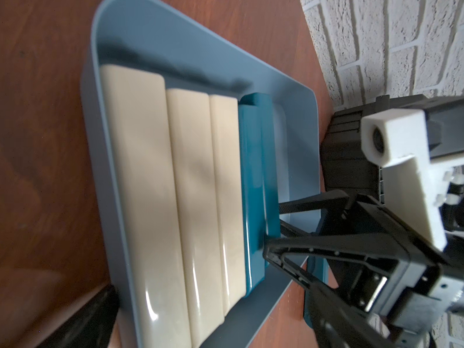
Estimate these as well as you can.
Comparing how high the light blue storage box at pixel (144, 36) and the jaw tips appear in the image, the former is higher.
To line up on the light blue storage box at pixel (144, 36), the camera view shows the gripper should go up.
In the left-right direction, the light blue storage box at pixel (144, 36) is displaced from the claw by 35 mm left.
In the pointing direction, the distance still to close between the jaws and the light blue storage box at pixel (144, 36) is 50 mm.
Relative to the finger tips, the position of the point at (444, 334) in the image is lower.
